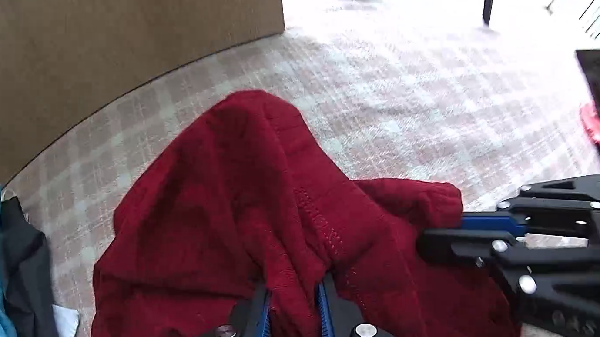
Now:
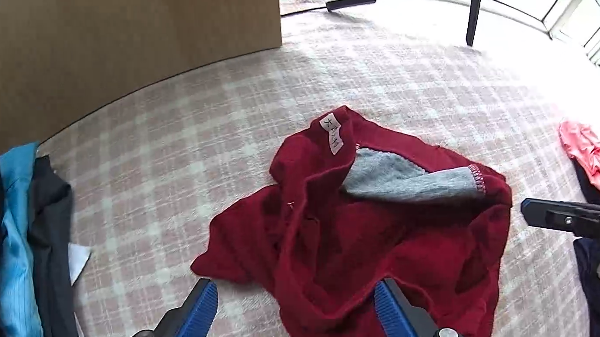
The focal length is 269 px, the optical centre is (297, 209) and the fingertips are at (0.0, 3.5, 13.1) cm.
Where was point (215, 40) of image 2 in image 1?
[202, 32]
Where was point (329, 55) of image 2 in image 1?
[344, 40]
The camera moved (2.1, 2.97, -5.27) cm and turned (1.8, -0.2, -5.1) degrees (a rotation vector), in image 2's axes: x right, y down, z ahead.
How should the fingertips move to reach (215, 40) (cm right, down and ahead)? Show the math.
Match in image 1: (202, 32)
Lens distortion: too large to triangulate
Depth by eye ~ 22.9 cm
Right of the camera ~ -8.4 cm
Down from the camera ~ -17.5 cm
Offset = (right, down, depth) - fingertips = (-8.4, -17.5, 22.9) - (0.0, 3.5, 13.1) = (-8.4, -21.0, 9.8) cm
Is that point where the fingertips would close? no
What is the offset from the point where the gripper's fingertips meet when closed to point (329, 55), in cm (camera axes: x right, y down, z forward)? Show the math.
Match in image 1: (344, 40)
Lens distortion: too large to triangulate
Depth by eye ~ 26.4 cm
Right of the camera ~ 3.6 cm
Down from the camera ~ -17.3 cm
Offset = (right, down, depth) - fingertips = (3.6, -17.3, 26.4) - (0.0, 3.5, 13.1) = (3.6, -20.8, 13.3) cm
Is that point where the fingertips would close? no
